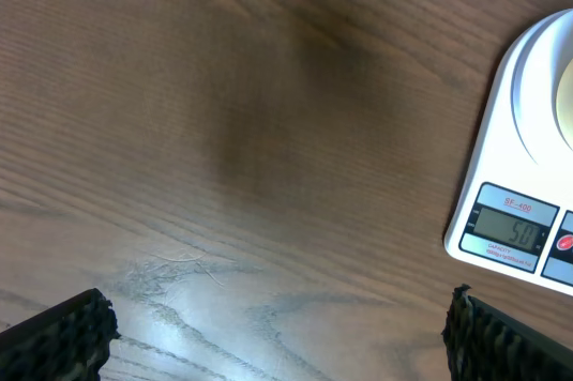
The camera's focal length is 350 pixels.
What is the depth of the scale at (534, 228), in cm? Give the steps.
Actual span: about 19.9 cm
Opposite edges: (533, 26), (533, 283)
Span in the image = 283 - 26 = 257 px
Distance = focal length * actual span / span in the image = 350 * 19.9 / 257 = 27.1 cm
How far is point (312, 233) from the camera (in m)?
0.266
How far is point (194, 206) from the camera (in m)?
0.257
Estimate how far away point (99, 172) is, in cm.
25.0
